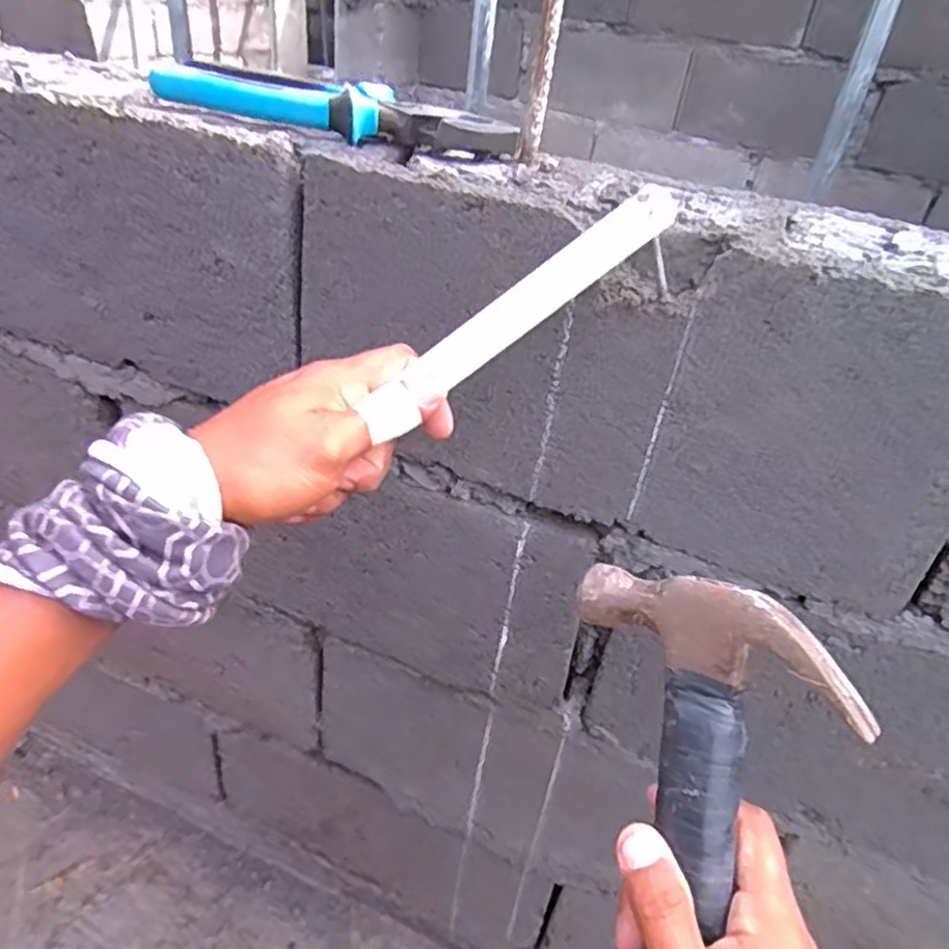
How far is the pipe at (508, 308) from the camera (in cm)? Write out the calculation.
Opposite edges: (368, 430), (673, 199)
Real size ≈ 18.3 cm
Apparent size = √((673 - 368)² + (430 - 199)²) = 383 px
Focal length ≈ 720 px
Depth = focal length · real size / apparent size = 720 · 18.3 / 383 = 34.4 cm
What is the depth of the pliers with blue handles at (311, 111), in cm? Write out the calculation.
Opposite edges: (152, 92), (518, 127)
Real size ≈ 22.4 cm
Apparent size = √((518 - 152)² + (127 - 92)²) = 368 px
Depth = focal length · real size / apparent size = 720 · 22.4 / 368 = 43.8 cm
